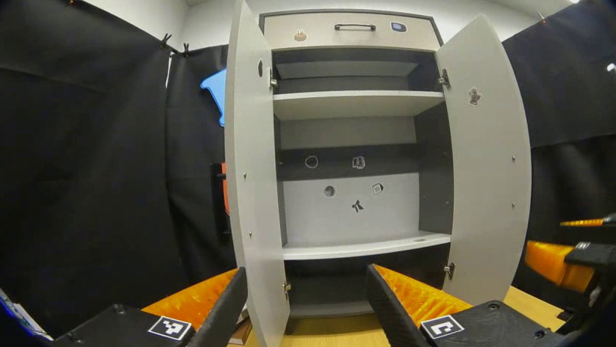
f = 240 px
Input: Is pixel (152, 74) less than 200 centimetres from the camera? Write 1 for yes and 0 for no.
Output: 1
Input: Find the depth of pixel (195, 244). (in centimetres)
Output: 98.1 centimetres
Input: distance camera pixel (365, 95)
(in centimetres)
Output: 53.6 centimetres
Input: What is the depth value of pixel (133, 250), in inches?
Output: 28.6 inches
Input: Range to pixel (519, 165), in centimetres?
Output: 33.1 centimetres
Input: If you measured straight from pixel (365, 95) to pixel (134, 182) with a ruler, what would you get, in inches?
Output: 36.4 inches
